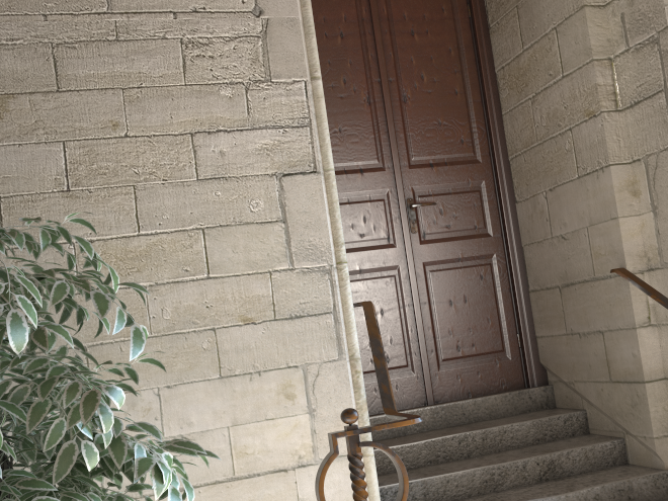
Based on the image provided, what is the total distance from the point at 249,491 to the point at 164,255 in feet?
2.22

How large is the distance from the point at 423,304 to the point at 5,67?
2081 millimetres

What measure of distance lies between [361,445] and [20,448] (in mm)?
836

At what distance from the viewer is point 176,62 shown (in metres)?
2.52

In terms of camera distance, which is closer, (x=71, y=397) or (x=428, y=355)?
(x=71, y=397)

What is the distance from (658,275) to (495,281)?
90 cm

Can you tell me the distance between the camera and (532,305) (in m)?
4.00

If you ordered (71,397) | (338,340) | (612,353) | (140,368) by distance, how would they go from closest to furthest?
(71,397) → (140,368) → (338,340) → (612,353)

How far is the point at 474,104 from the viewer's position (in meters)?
4.09

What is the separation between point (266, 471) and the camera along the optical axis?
245 cm

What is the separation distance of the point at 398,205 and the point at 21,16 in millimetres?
1912

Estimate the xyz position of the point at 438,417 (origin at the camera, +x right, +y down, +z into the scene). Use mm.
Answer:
(446, 710, 3785)

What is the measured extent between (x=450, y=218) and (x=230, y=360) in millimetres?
1792

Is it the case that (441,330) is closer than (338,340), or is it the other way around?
(338,340)

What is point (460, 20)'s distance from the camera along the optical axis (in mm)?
4124

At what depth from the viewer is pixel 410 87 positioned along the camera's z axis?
4018 millimetres

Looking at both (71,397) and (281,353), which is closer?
(71,397)

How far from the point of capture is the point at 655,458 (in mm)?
3270

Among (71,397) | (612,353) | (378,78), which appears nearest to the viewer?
(71,397)

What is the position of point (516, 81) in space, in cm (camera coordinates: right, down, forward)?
(80, -74, 393)

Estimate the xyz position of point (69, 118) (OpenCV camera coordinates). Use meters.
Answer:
(-0.70, -0.35, 2.43)

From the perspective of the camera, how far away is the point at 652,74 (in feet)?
10.4

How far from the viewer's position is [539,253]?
12.7ft
